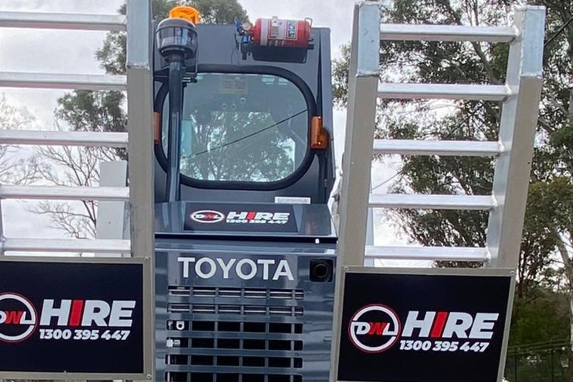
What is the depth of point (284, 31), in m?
4.555
